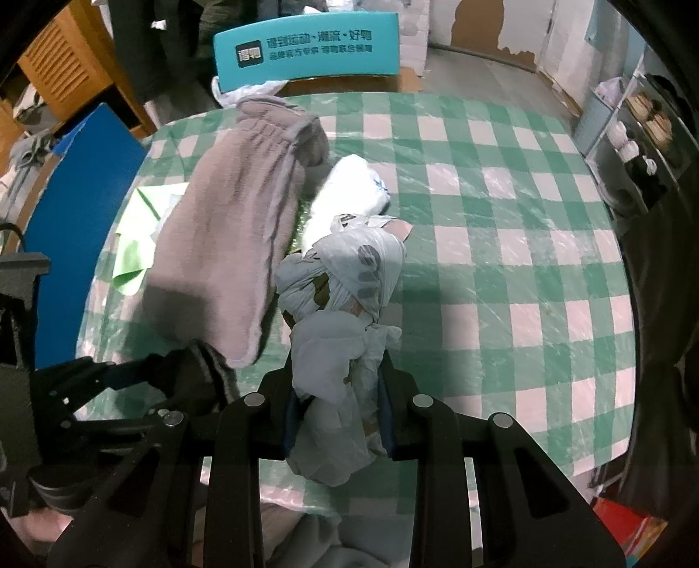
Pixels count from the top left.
The camera is separated from the surface at 372,278 by 11.3 cm.
Of the surface at 289,252 and the surface at 177,241, the camera is closer to the surface at 177,241.
Of the two, the surface at 491,130 and the surface at 177,104, the farther is the surface at 177,104.
Of the surface at 472,134 and the surface at 534,314, the one farther from the camera is the surface at 472,134.
The direct distance between the surface at 534,314 and the surface at 289,252 works out to 21.0 cm.
Straight-line distance, the surface at 472,134 to the surface at 372,278: 24.4 cm.
